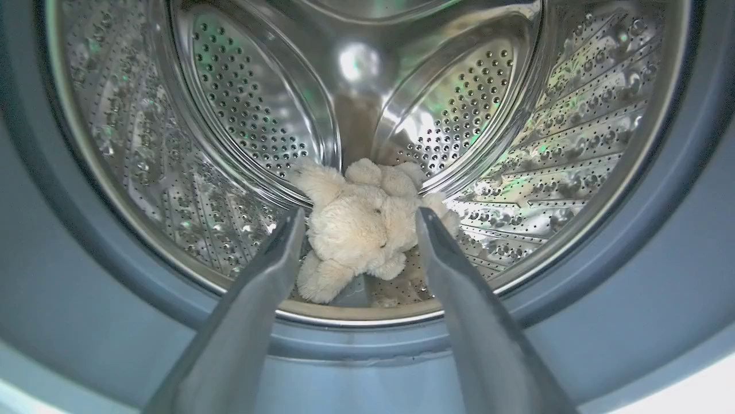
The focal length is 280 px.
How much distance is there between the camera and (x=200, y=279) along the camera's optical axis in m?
0.189

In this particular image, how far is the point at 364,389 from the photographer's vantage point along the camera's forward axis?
0.185m

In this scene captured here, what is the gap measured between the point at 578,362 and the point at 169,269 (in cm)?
24.7

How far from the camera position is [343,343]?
0.706 feet

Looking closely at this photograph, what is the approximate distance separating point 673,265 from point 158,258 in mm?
283

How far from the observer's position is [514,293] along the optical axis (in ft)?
0.657

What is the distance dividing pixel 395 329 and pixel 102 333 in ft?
0.595

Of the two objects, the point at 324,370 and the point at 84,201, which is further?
the point at 324,370

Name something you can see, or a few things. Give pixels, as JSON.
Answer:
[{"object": "plush toy", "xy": [349, 229]}]

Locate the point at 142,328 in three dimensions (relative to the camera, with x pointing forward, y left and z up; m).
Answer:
(0.142, 0.116, -0.066)

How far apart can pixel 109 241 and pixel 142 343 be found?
0.184 ft

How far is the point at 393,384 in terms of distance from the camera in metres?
0.187

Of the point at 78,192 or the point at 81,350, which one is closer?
the point at 81,350

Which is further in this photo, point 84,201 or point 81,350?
point 84,201

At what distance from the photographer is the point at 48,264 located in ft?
0.362

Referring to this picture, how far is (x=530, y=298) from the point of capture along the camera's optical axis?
0.617 feet

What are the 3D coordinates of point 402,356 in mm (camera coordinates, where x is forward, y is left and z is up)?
(206, -28, -114)

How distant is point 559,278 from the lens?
0.181m
